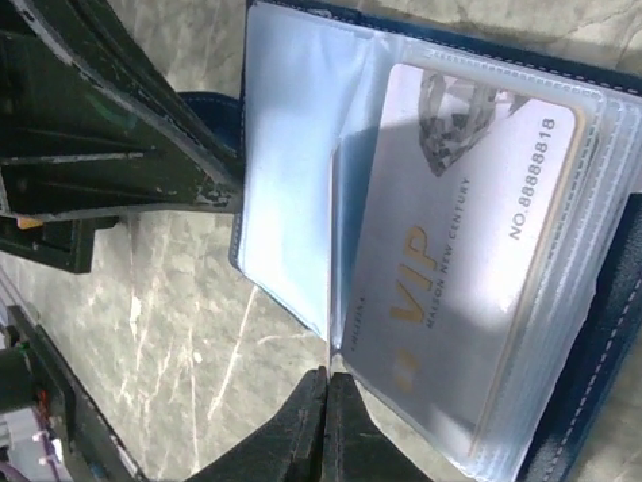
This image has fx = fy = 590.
| length (the pale whitish card seen at <473, 141>) | 8.9 cm |
| the card holder seen at <326, 50> depth | 17.0 cm |
| measured depth of the pale whitish card seen at <473, 141> | 13.4 cm |
